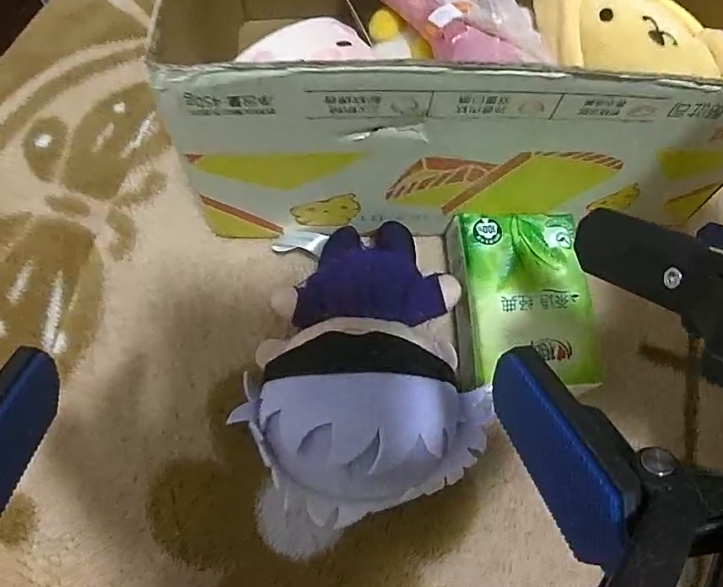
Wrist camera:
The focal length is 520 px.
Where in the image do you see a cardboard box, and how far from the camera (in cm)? (453,124), 15.2 cm
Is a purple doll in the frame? yes
